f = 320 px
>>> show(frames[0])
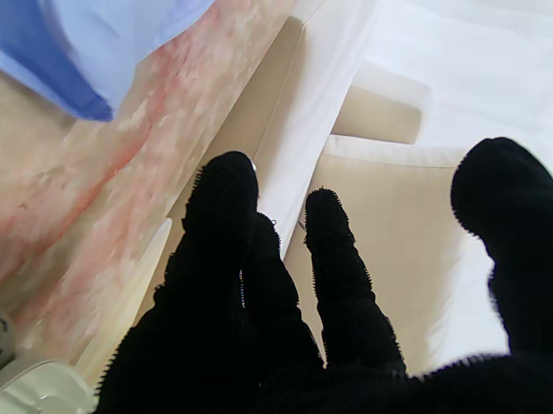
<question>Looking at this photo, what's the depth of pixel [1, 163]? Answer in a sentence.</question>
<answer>The camera is 170 millimeters from pixel [1, 163].</answer>
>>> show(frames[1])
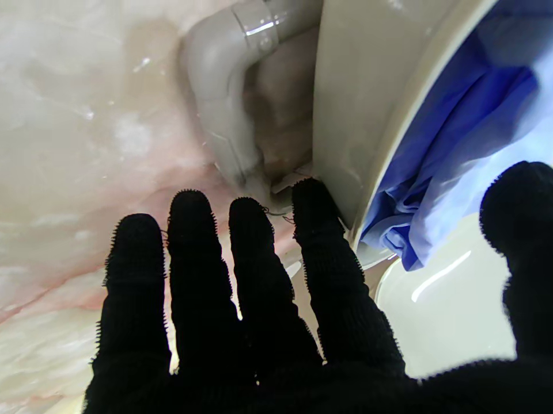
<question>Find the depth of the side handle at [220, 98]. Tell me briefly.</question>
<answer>Estimated at 115 millimeters.</answer>
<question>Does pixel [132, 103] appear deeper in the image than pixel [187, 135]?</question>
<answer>No.</answer>
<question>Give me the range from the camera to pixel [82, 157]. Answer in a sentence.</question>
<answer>I'd say 117 millimeters.</answer>
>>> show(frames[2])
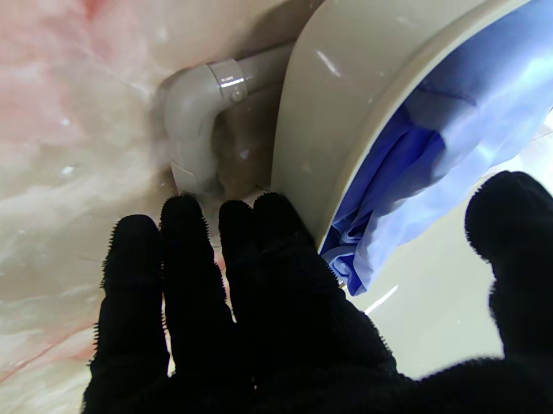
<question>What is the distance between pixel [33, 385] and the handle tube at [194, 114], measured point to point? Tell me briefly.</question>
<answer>approx 230 millimeters</answer>
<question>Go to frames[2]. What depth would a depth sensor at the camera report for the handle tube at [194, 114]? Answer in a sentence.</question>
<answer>The camera is 118 millimeters from the handle tube at [194, 114].</answer>
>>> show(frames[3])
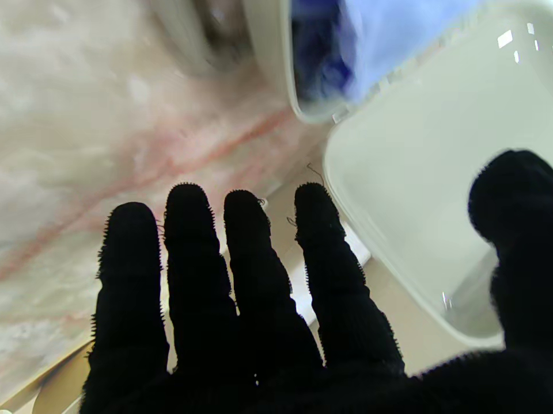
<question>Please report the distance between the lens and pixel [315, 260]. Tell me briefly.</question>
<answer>Estimated at 109 millimeters.</answer>
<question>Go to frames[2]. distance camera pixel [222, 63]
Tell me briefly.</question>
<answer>Depth: 120 millimeters.</answer>
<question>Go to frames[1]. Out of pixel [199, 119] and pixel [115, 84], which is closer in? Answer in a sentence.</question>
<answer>Pixel [115, 84] is closer.</answer>
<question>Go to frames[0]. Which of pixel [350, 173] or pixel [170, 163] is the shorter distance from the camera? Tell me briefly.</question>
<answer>Pixel [170, 163], by the look of it.</answer>
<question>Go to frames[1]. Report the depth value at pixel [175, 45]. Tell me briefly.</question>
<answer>105 millimeters, roughly.</answer>
